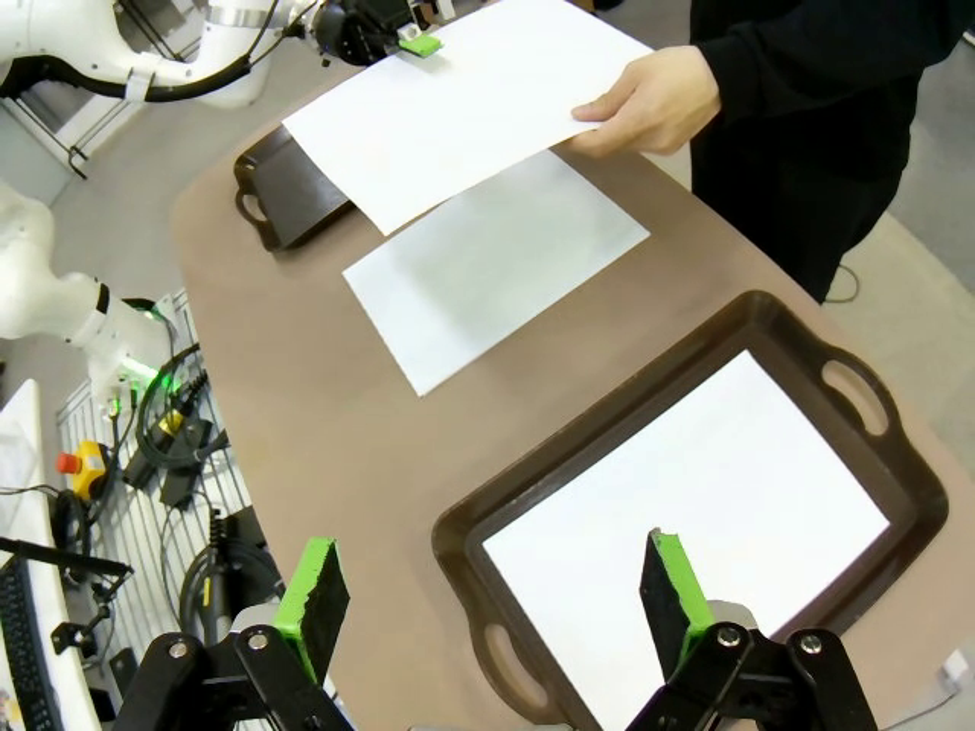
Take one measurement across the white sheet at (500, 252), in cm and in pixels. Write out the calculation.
True span ~ 29.5 cm
Edge pixels: (381, 335), (594, 188)
Span in pixels = sqrt((594 - 381)**2 + (335 - 188)**2) = 259 px
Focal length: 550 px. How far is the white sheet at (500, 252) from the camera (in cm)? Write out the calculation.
Distance from the camera = focal length * true span / span in pixels = 550 * 29.5 / 259 = 62.6 cm
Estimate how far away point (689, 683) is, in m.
0.078
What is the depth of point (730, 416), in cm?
45.7
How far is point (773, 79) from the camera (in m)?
0.381
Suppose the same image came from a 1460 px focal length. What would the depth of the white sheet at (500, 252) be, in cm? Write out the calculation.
Distance from the camera = focal length * true span / span in pixels = 1460 * 29.5 / 259 = 166.3 cm
